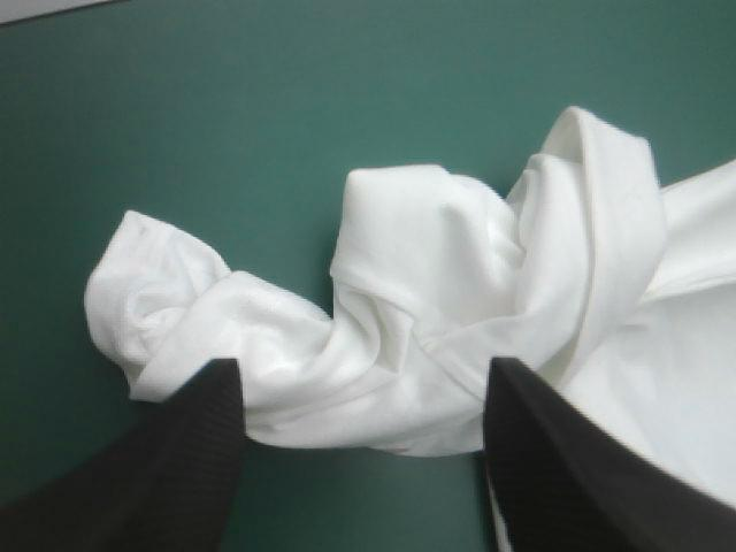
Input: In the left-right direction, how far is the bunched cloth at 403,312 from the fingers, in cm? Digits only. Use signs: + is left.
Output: -1.2
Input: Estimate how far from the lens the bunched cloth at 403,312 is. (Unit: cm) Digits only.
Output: 19.2
